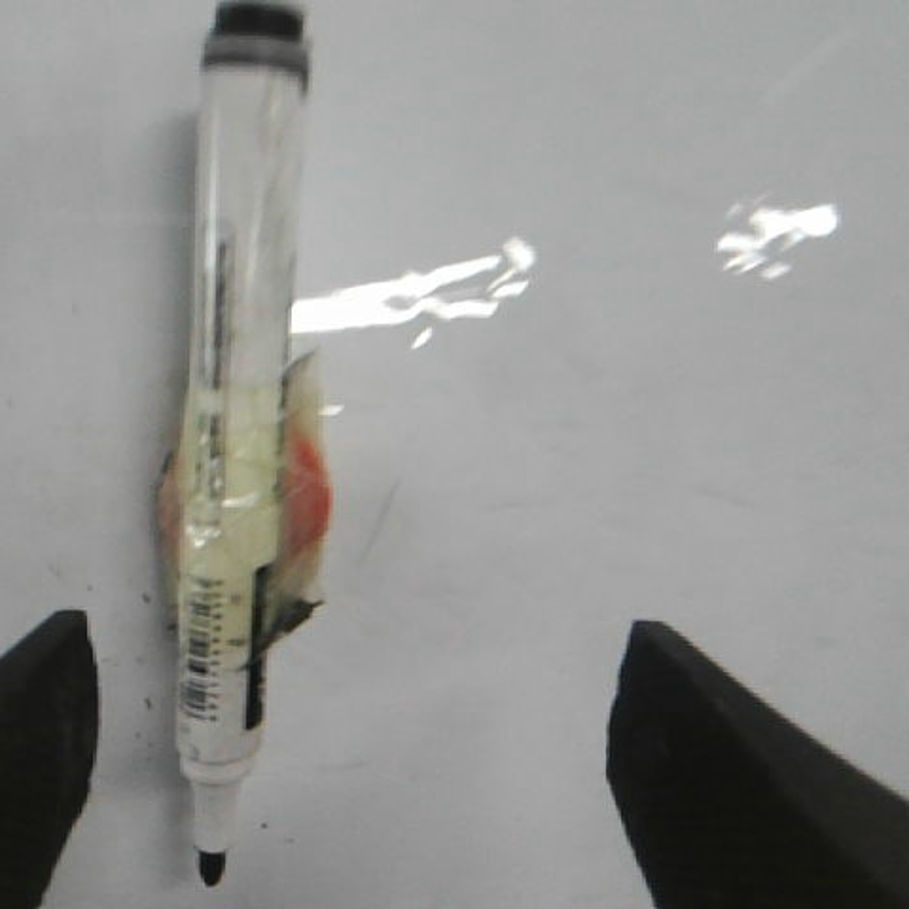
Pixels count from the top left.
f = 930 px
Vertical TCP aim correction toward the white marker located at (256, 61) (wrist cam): Up
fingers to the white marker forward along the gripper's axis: 5.3 cm
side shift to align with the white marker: Left: 1.4 cm
